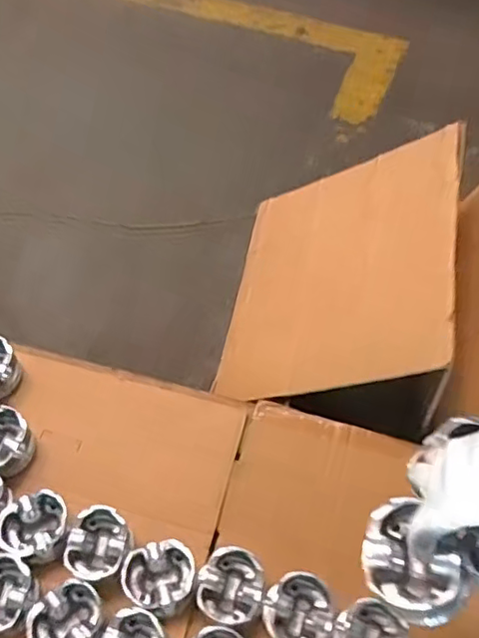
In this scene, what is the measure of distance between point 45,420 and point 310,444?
1.248ft

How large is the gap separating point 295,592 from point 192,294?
59.2 centimetres

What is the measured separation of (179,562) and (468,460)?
41.7 centimetres

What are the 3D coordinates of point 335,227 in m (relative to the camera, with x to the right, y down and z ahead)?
(0.166, -0.158, 1.037)

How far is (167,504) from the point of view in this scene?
0.80m

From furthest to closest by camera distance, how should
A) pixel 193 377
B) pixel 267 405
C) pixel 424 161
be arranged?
1. pixel 193 377
2. pixel 424 161
3. pixel 267 405

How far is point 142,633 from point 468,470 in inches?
17.48

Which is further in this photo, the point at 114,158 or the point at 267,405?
the point at 114,158

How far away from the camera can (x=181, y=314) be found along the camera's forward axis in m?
1.13

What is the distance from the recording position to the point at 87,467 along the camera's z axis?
82.0 centimetres

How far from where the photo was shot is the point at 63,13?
1854 mm

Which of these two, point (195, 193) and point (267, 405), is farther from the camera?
point (195, 193)

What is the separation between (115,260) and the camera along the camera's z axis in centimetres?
114.5

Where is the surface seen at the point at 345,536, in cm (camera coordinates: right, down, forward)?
(13.9, 28.7, 78.6)

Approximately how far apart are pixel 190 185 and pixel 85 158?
0.39 metres

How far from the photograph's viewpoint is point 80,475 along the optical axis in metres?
0.81

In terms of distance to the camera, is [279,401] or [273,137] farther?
[273,137]

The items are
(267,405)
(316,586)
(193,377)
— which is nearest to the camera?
(316,586)

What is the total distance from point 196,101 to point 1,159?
703 millimetres

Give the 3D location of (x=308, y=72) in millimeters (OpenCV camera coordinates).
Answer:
(193, -691, 1681)

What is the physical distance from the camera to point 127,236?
1.17 metres

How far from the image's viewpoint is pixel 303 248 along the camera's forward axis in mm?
1060

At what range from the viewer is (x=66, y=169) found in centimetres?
211.6
